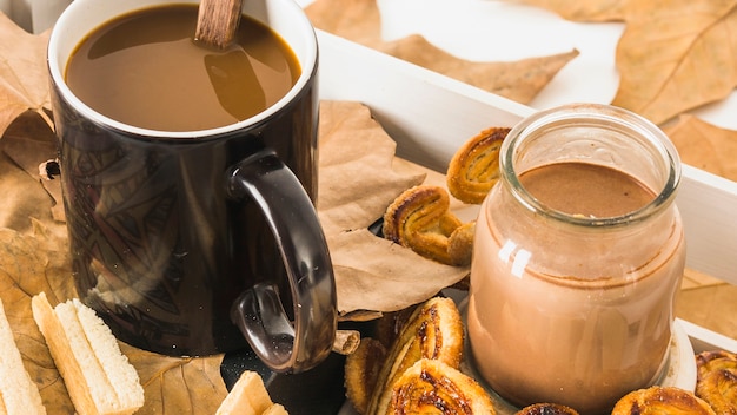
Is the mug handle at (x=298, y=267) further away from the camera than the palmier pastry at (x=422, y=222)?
no
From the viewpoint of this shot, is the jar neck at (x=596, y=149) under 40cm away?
no
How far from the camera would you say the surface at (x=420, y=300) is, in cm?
58.8cm
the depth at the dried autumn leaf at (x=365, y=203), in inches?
24.7in
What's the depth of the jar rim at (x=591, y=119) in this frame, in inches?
21.5in
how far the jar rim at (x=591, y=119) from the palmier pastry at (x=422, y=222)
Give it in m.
0.091m
